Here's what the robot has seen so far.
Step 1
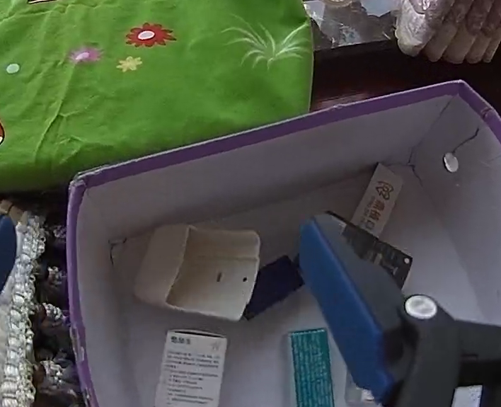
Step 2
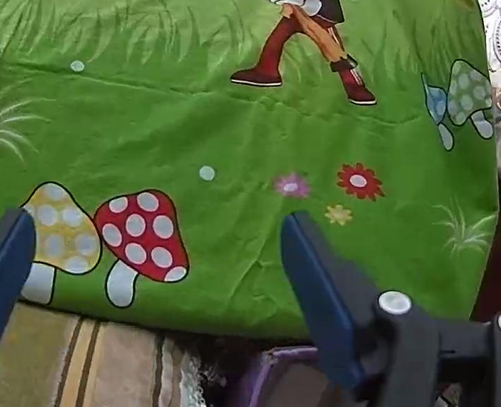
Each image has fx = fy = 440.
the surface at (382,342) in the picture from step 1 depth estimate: 0.080 metres.
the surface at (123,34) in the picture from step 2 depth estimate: 0.303 metres.
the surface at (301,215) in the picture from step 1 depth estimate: 0.366 metres.
